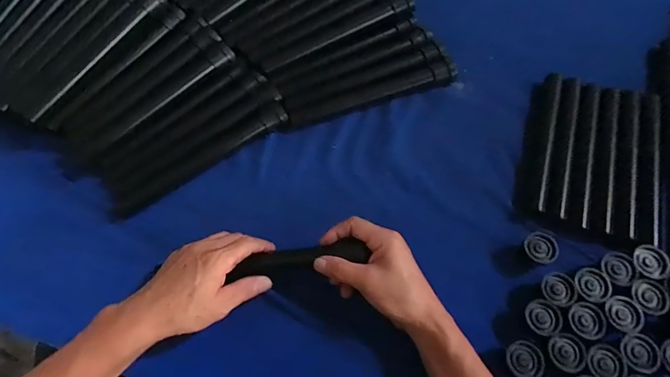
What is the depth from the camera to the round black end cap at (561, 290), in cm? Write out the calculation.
Edge pixels: (541, 291), (577, 291)
Real size across the line of sight ~ 3.8 cm
Apparent size = 577 - 541 = 36 px
Focal length ~ 380 px
Depth = focal length * real size / apparent size = 380 * 3.8 / 36 = 40.1 cm
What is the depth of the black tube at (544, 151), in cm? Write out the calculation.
Edge pixels: (552, 74), (533, 210)
Real size across the line of sight ~ 17.9 cm
Apparent size = sqrt((552 - 533)**2 + (210 - 74)**2) = 137 px
Depth = focal length * real size / apparent size = 380 * 17.9 / 137 = 49.6 cm
